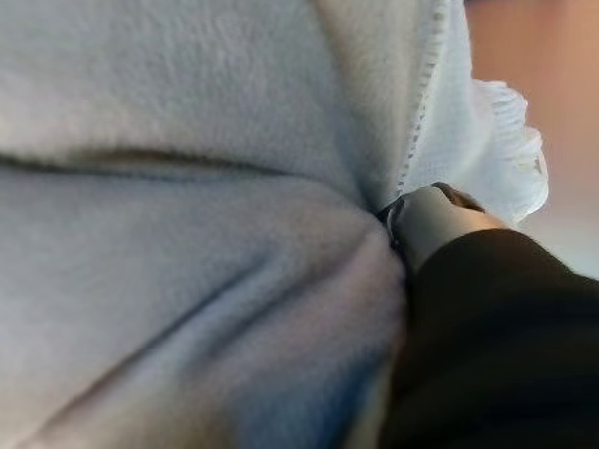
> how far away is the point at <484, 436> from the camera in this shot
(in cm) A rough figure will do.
5 centimeters.
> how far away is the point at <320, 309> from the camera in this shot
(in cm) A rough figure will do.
7 centimeters.
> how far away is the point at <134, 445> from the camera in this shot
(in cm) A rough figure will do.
5 centimeters.
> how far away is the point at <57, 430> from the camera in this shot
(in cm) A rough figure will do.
5 centimeters.
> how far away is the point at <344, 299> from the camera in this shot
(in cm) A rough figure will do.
7 centimeters.
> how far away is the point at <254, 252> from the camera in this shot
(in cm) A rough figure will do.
6 centimeters.
